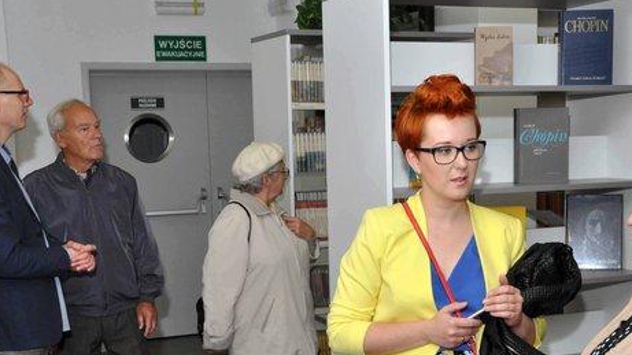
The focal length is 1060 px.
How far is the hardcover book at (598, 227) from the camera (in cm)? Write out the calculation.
Endpoints: (594, 194), (594, 270)
Physical span ≈ 25.9 cm
Span in pixels = 270 − 194 = 76 px
Depth = focal length × physical span ÷ span in pixels = 1060 × 25.9 ÷ 76 = 361.2 cm
